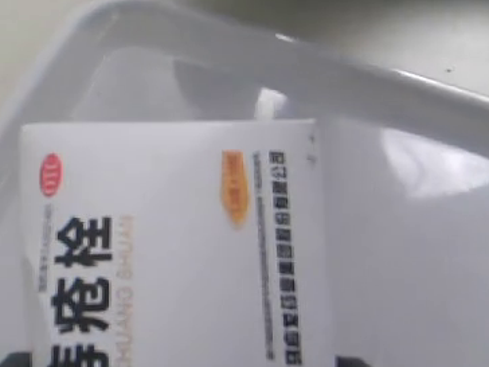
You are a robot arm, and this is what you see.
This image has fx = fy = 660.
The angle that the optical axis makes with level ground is 55 deg.
